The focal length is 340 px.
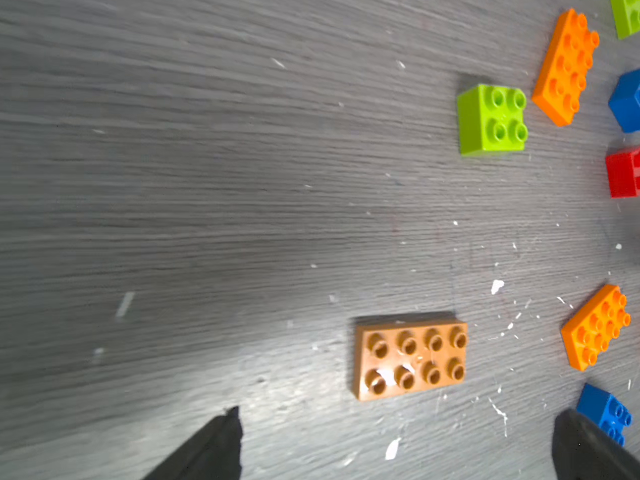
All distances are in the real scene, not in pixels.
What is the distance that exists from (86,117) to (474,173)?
17.6 centimetres

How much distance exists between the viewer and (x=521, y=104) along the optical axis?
16.8 centimetres

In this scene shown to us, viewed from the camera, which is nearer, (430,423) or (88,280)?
(88,280)

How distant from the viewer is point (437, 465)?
0.182 meters

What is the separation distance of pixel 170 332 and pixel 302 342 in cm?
5.2

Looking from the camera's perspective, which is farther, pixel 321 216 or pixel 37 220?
pixel 321 216

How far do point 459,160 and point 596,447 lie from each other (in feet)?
0.485

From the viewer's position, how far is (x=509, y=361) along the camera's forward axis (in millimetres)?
197

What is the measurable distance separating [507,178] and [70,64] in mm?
207

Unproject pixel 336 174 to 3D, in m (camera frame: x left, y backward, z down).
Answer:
(-0.009, -0.161, -0.029)

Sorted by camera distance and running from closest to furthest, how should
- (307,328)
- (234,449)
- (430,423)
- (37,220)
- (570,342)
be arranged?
(234,449), (37,220), (307,328), (430,423), (570,342)

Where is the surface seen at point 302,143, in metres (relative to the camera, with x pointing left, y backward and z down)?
(0.006, -0.156, -0.040)

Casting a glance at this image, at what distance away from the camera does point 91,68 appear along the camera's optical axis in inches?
5.31

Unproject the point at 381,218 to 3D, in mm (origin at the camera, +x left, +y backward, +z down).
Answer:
(-32, -168, -10)

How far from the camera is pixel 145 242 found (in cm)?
14.0

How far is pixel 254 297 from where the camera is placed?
0.498 feet

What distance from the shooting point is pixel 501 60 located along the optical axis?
0.189 m

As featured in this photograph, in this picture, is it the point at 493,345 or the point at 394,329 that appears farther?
the point at 493,345

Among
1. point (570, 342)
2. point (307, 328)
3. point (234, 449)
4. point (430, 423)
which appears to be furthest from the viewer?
point (570, 342)

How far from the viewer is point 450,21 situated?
17.8 cm

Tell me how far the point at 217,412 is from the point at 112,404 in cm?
3.6

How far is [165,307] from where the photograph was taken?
14.3 cm

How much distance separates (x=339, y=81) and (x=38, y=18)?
10.3 cm
